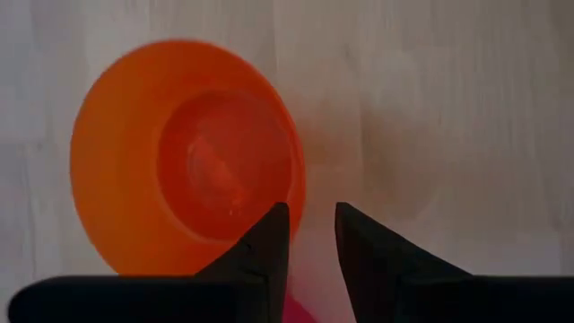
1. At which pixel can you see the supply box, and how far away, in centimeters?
I can't find the supply box in this picture.
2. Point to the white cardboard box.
There isn't a white cardboard box in this view.
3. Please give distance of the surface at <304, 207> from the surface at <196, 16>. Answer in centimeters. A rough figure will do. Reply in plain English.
Roughly 13 cm in a straight line.
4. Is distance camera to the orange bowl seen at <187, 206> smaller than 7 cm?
no
